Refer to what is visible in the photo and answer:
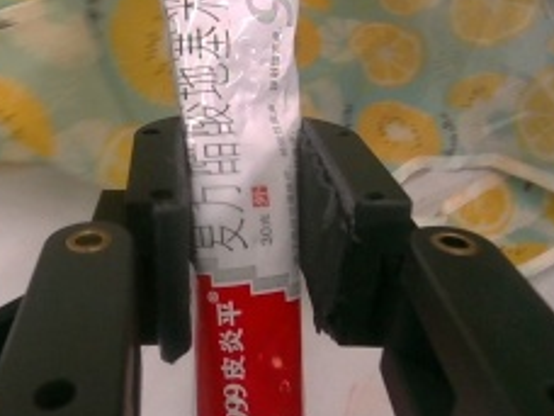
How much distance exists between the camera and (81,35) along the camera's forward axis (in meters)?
0.186

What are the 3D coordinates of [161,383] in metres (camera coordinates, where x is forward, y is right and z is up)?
(0.222, -0.050, -0.076)

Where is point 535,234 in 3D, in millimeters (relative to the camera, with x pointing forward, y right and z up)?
(308, 139, -15)

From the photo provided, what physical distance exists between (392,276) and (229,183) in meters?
0.033

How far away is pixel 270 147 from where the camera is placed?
9.5 cm

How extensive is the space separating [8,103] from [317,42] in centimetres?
19.0

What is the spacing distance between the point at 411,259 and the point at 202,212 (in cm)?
3.9

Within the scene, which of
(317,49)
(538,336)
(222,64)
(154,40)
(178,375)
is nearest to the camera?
(538,336)

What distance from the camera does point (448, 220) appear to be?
0.970ft

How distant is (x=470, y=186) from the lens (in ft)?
1.017

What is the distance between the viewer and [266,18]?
94mm

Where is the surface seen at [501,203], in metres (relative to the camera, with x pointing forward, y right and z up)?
(0.311, 0.123, 0.003)

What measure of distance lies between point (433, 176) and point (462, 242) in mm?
234

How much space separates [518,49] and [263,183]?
25.6cm

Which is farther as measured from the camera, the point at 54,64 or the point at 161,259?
the point at 54,64

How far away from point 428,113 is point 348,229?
0.254m

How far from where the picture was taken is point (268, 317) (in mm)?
96

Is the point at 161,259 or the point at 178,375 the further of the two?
the point at 178,375

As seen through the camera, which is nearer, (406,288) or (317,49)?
(406,288)

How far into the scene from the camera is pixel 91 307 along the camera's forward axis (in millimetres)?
58

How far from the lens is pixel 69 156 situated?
208mm

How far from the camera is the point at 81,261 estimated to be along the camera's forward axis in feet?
0.216

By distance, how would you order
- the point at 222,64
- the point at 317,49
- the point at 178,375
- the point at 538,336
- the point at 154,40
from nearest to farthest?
the point at 538,336
the point at 222,64
the point at 154,40
the point at 178,375
the point at 317,49
